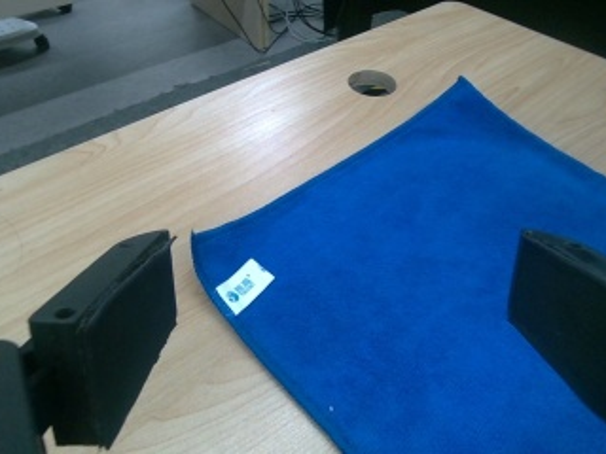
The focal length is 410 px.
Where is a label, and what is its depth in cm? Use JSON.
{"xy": [245, 286], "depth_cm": 25.2}
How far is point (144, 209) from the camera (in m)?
0.298
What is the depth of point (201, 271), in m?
0.247
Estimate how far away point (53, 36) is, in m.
1.638
